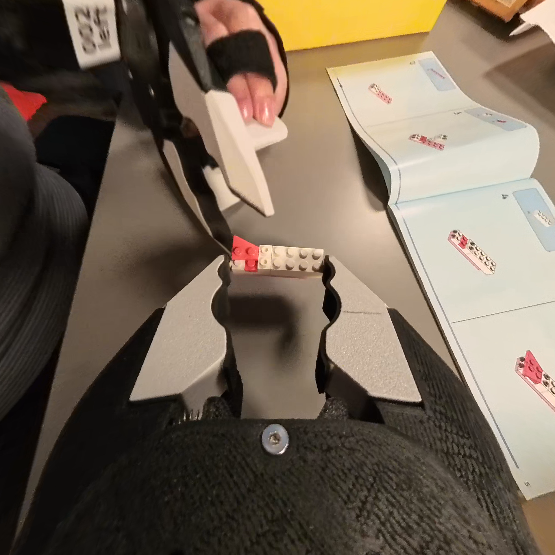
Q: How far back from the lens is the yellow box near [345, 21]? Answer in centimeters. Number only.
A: 25.6
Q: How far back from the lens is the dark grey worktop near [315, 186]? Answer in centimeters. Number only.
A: 20.9
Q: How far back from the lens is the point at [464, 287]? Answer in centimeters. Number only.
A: 16.9
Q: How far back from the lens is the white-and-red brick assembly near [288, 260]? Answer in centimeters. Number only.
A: 14.1
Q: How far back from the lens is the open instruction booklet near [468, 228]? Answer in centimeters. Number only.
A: 18.5
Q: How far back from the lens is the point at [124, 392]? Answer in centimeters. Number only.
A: 6.3
